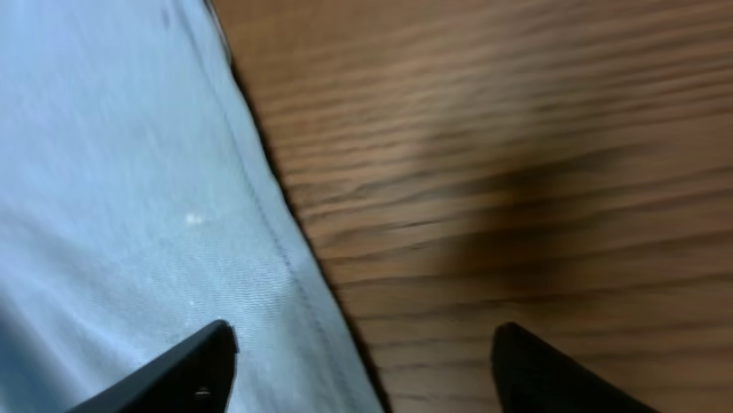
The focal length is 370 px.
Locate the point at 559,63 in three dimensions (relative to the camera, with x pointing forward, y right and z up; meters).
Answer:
(0.104, 0.055, 0.040)

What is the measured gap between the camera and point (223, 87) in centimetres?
13.2

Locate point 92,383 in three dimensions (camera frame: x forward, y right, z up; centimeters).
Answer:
(16.4, -12.1, -8.0)

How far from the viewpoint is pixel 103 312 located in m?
0.16

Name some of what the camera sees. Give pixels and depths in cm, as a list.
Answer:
- cloth (309, 327): 13.3 cm

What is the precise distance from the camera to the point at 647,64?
0.10 metres

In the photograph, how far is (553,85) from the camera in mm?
104

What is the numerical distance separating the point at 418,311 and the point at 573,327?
46 millimetres

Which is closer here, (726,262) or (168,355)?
(168,355)

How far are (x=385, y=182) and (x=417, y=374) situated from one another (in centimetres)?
6.5

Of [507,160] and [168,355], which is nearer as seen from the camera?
[168,355]

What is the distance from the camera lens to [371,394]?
12.9 cm

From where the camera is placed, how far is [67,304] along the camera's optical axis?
0.536 ft

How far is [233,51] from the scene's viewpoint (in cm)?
12.9

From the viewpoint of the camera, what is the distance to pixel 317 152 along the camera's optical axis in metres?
0.12

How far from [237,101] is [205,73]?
0.02 metres

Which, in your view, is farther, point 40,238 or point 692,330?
point 40,238

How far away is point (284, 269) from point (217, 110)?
0.06 metres
